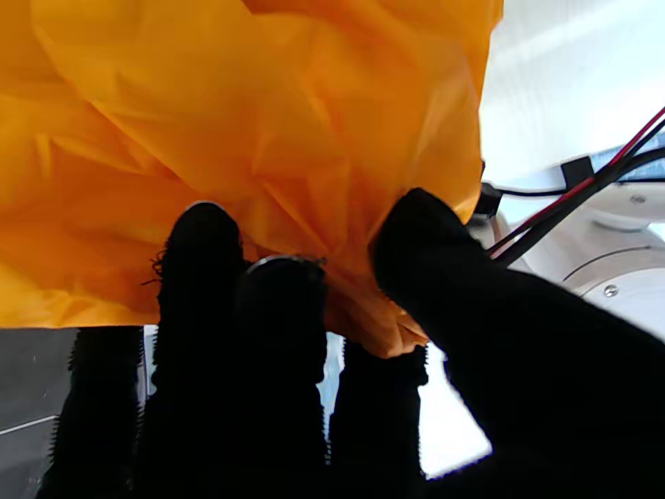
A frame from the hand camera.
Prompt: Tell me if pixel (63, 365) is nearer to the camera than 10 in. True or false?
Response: false

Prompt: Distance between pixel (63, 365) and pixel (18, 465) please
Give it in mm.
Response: ~112 mm

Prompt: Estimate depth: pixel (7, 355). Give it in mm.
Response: ~397 mm

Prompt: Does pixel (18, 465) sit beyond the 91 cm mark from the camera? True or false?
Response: false

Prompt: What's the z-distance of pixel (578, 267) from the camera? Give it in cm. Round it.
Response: ~22 cm

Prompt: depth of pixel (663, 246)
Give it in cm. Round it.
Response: ~21 cm

